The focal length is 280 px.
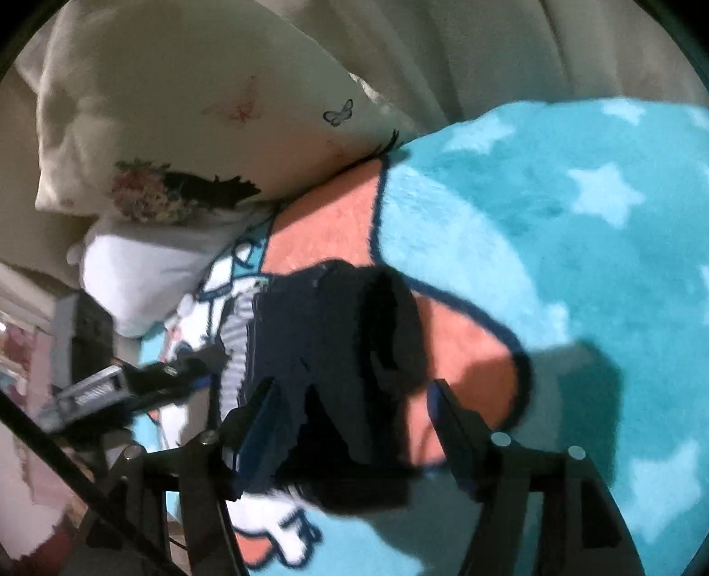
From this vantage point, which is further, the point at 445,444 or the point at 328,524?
the point at 328,524

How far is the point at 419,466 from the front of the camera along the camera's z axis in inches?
4.73

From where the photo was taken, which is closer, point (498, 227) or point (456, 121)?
point (498, 227)

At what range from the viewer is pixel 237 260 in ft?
0.995

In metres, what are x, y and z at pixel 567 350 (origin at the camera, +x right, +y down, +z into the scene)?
(0.102, 0.028, 0.104)

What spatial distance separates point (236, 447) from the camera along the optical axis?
69 mm

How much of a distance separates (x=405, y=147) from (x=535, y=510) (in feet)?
0.877

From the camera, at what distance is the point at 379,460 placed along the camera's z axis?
0.117 meters

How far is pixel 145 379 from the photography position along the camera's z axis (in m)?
0.123

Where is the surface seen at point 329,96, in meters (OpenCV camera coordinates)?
(-0.017, -0.138, 0.168)

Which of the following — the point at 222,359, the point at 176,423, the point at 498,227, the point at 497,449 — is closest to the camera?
the point at 497,449

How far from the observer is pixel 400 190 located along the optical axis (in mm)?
199

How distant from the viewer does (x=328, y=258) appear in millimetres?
214

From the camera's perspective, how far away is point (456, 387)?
0.426 feet

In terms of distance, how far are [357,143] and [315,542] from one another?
301 mm

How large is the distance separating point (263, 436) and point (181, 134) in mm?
196

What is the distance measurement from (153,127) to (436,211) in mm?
205

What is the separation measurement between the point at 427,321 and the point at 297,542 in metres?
0.173

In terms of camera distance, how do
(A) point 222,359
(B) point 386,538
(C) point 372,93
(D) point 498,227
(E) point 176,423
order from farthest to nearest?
(E) point 176,423, (C) point 372,93, (A) point 222,359, (D) point 498,227, (B) point 386,538

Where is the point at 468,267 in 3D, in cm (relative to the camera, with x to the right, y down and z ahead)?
(6.5, -1.3, 15.0)

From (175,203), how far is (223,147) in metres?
0.090

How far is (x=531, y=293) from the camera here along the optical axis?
0.125 meters

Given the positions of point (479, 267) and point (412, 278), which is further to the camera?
point (412, 278)
